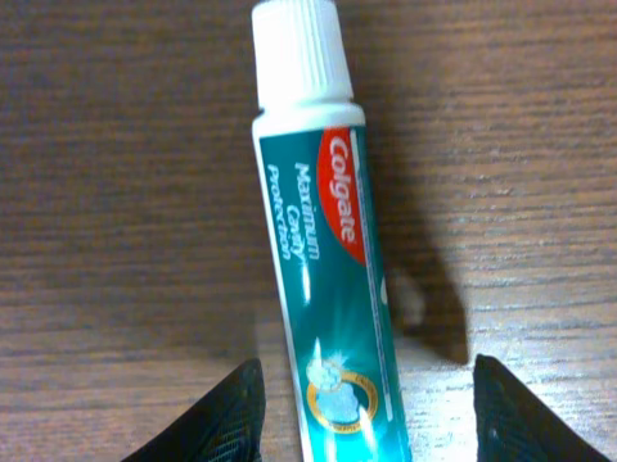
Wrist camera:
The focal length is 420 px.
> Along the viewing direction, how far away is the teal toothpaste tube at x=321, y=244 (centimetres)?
7.6 cm.
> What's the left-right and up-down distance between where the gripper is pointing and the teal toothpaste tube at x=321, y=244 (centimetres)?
Left: 0.6 cm and up: 3.7 cm.
